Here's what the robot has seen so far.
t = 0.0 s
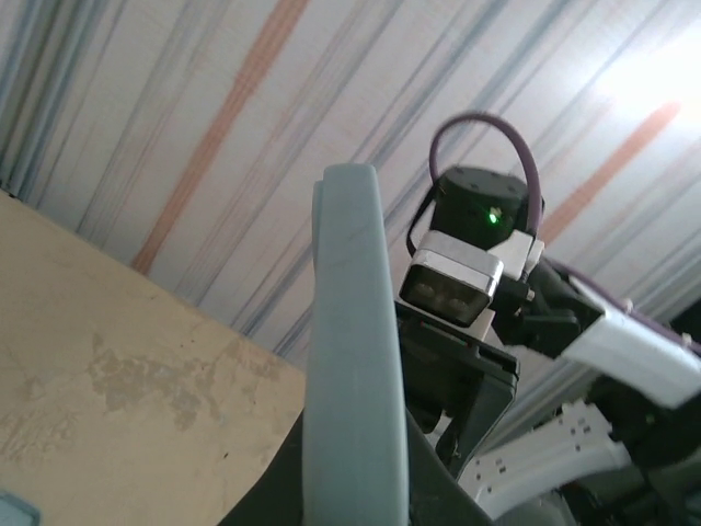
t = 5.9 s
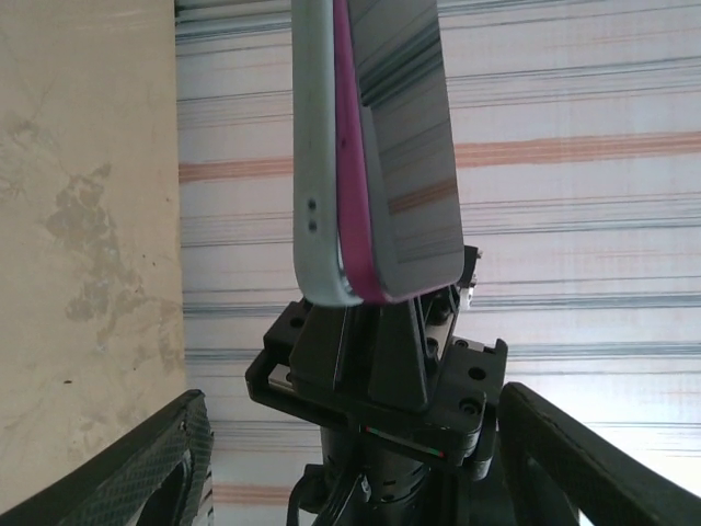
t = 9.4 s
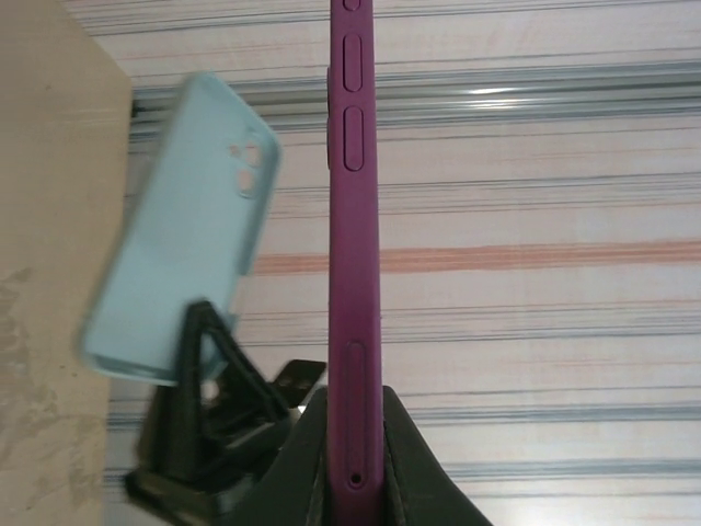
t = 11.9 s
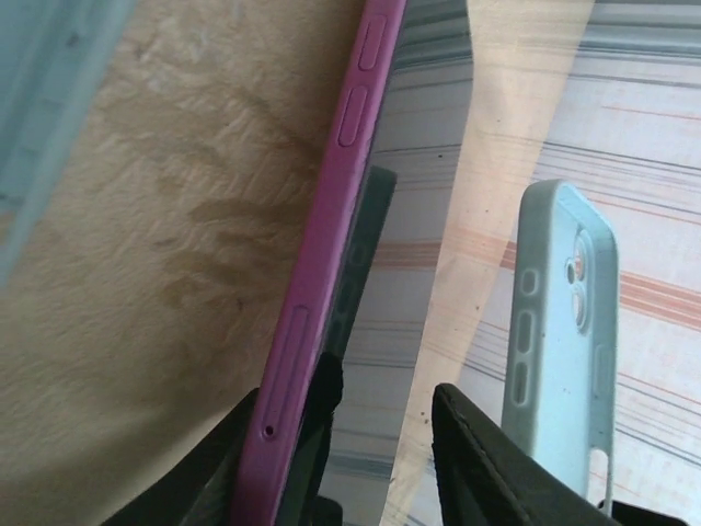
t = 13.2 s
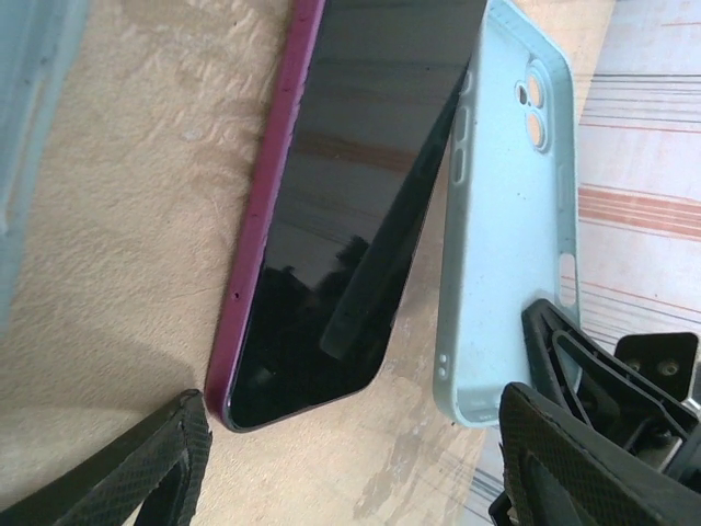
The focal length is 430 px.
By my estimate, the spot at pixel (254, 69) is 0.088 m from the camera.
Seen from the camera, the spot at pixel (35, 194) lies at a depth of 0.062 m.
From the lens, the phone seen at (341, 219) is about 0.113 m away.
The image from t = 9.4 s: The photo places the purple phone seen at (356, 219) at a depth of 0.077 m.
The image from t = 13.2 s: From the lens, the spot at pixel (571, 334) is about 0.169 m away.
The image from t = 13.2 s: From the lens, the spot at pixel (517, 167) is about 0.174 m away.
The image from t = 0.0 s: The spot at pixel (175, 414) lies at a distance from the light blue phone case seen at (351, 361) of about 0.549 m.
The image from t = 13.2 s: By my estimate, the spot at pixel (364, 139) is 0.112 m from the camera.
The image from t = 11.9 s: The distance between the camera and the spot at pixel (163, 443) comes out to 0.085 m.
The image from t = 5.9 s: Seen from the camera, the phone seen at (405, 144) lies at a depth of 0.107 m.
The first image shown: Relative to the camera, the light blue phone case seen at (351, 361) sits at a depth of 0.066 m.
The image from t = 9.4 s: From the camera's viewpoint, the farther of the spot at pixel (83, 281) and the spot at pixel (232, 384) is the spot at pixel (83, 281).
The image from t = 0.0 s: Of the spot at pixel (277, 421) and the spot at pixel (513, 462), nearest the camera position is the spot at pixel (513, 462).
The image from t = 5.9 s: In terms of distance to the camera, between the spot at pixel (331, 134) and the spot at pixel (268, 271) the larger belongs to the spot at pixel (268, 271).
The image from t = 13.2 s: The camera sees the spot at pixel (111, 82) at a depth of 0.067 m.
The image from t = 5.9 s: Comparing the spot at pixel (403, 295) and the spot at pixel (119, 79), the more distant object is the spot at pixel (119, 79).
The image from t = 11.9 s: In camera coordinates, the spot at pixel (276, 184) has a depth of 0.090 m.
